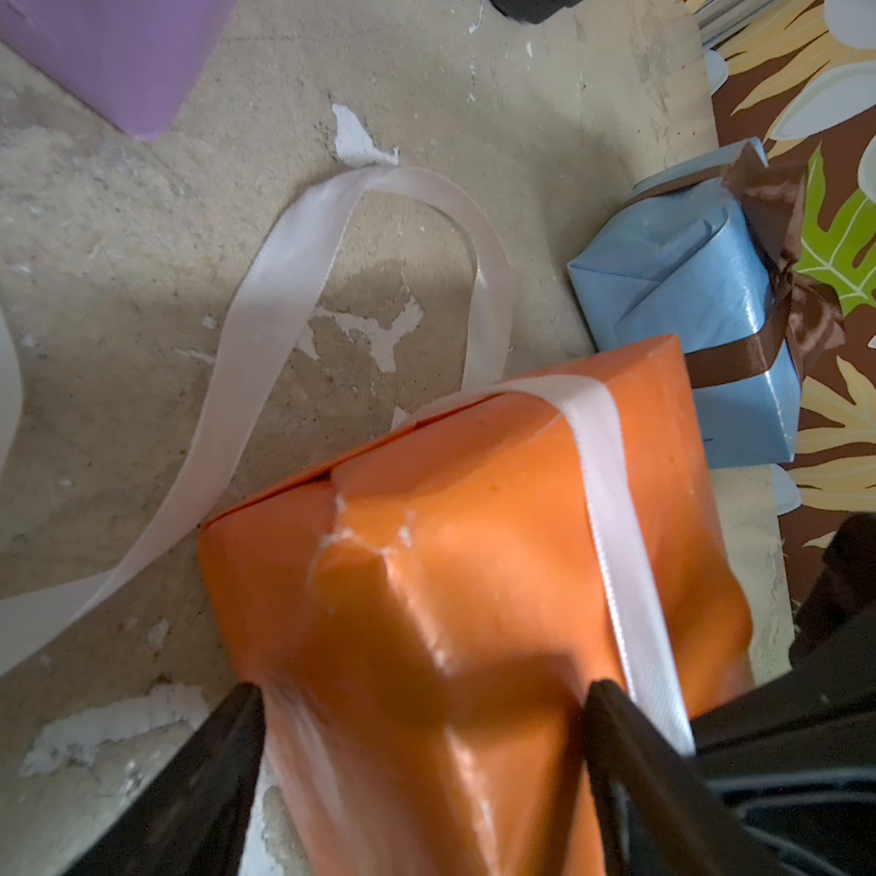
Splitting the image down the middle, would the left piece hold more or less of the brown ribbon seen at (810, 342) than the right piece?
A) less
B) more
A)

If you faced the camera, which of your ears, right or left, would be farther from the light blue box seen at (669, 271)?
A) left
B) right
B)

